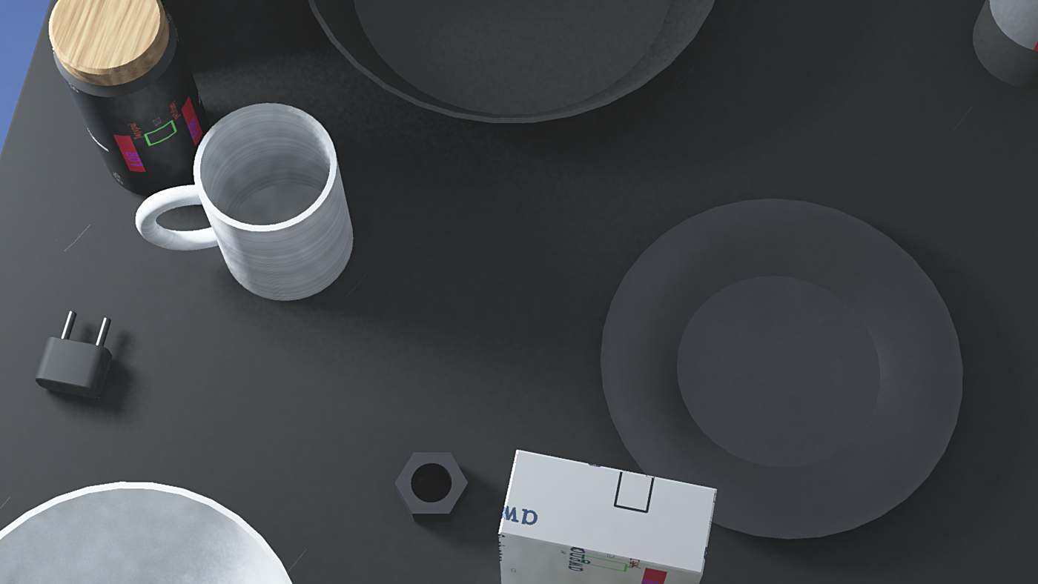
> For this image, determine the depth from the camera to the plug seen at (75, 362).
914 mm
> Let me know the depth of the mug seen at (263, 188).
967 mm
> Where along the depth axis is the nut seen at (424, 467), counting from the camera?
898 mm
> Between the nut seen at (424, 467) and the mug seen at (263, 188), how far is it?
185 mm
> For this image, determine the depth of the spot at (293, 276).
919 mm
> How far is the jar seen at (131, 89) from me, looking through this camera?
858 mm
